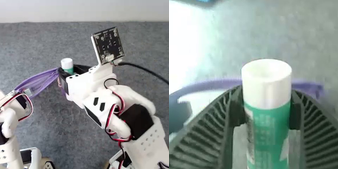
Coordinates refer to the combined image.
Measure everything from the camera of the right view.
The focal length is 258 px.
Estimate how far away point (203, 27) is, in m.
0.56
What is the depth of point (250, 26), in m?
0.53
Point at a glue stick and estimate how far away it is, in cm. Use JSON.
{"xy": [265, 116], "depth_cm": 11.6}
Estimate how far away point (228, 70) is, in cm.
47.1
